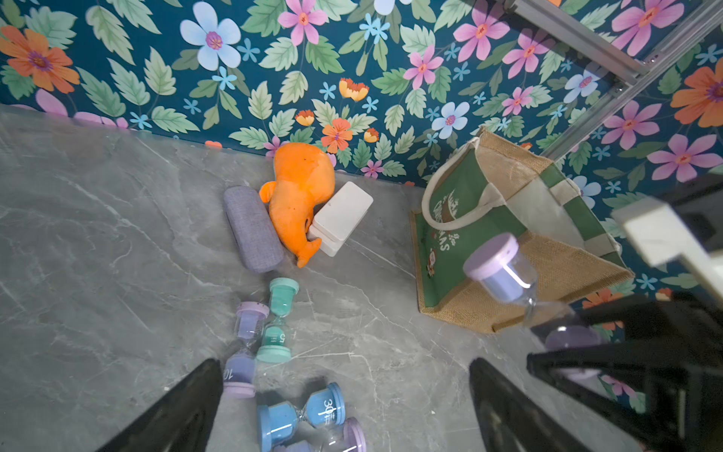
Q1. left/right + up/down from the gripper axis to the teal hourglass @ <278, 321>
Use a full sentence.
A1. Aligning the claw with the teal hourglass @ <278, 321> in gripper coordinates takes 98 millimetres to the left and 180 millimetres down.

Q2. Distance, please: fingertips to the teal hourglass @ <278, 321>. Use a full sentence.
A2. Right now, the teal hourglass @ <278, 321> is 284 millimetres from the gripper tips.

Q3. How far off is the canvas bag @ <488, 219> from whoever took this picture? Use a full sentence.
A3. Looking through the camera, the canvas bag @ <488, 219> is about 363 millimetres away.

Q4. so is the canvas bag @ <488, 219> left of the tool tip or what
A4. Nope

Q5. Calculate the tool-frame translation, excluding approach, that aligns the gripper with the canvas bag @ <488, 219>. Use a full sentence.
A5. To center the canvas bag @ <488, 219> on the tool axis, the gripper moves 201 millimetres to the right and 67 millimetres down.

